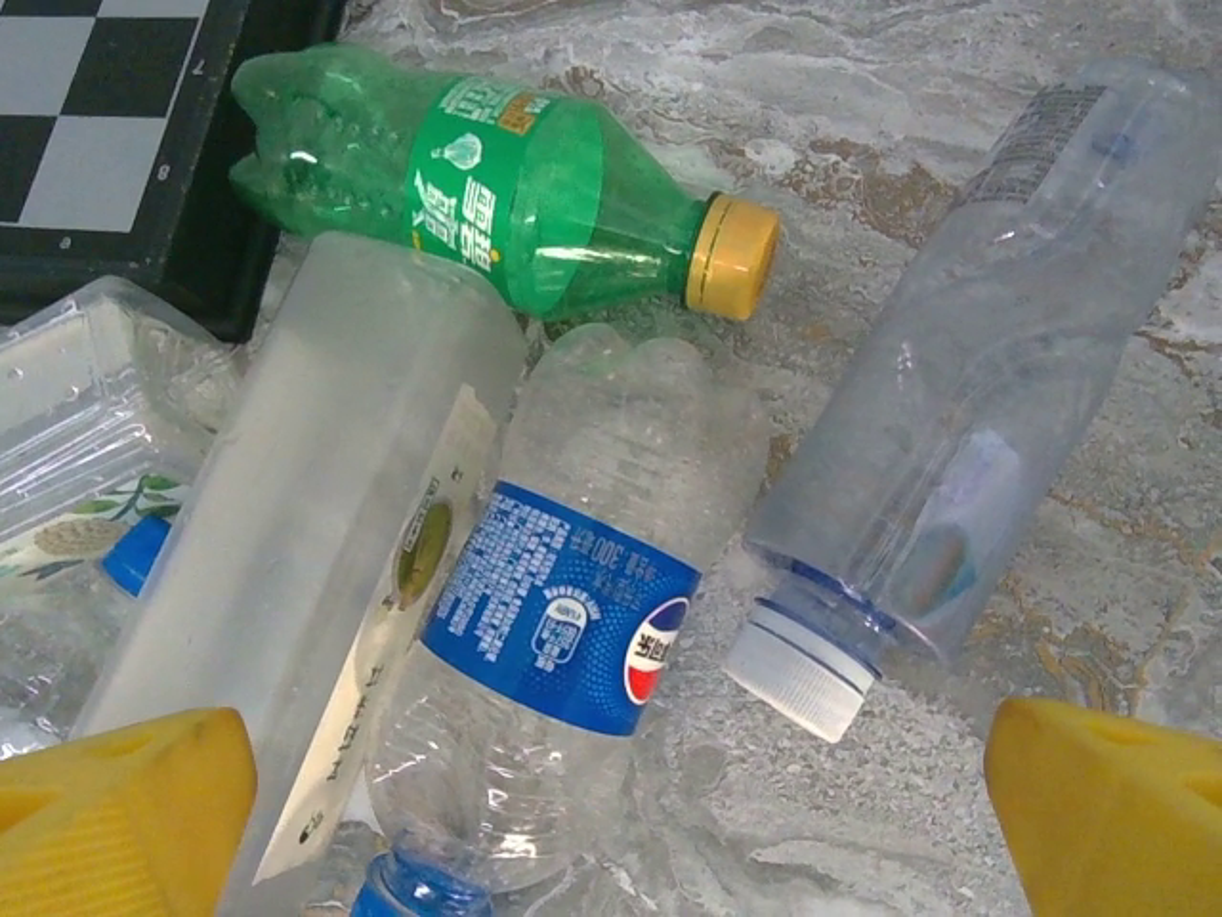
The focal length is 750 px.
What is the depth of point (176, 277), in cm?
22.1
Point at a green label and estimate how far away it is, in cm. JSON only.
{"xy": [472, 138], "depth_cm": 18.8}
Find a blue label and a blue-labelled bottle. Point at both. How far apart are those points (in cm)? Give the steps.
Blue label: pixel (562, 610), depth: about 15.6 cm
Blue-labelled bottle: pixel (634, 453), depth: about 16.3 cm
Gap in the image plane: about 3.6 cm
Depth gap = 16.3 - 15.6 = 0.7 cm
Straight-line distance = sqrt(gap in the image plane^2 + depth gap^2) = sqrt(3.6^2 + 0.7^2) = 3.7 cm
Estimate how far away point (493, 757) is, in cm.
15.3
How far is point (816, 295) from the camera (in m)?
0.23
